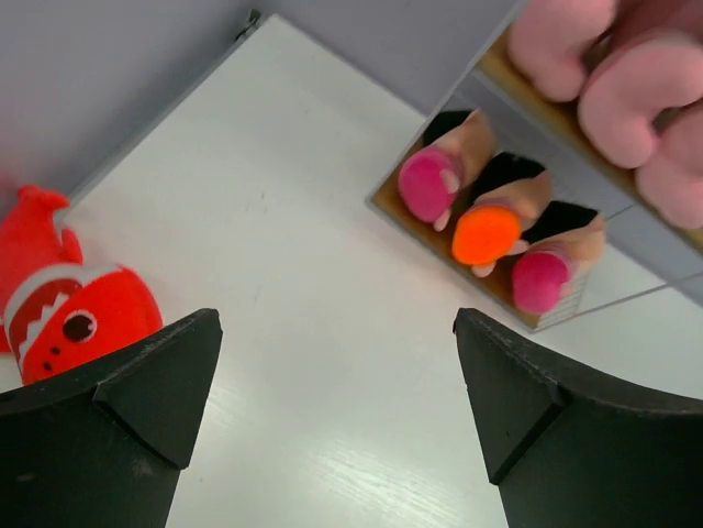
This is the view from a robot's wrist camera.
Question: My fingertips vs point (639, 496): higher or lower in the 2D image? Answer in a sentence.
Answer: In the 2D image, the fingertips appear higher than point (639, 496).

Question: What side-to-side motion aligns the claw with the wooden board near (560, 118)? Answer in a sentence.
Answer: The horizontal offset in the image from the tool tip to the wooden board near (560, 118) is 190 millimeters right.

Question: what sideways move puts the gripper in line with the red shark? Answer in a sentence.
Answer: The arm's lateral step to align the jaws with the red shark is 210 millimeters left.

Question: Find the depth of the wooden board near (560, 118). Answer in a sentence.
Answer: In this image, the depth of the wooden board near (560, 118) is roughly 378 millimeters.

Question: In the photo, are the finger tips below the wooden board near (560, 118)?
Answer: Yes.

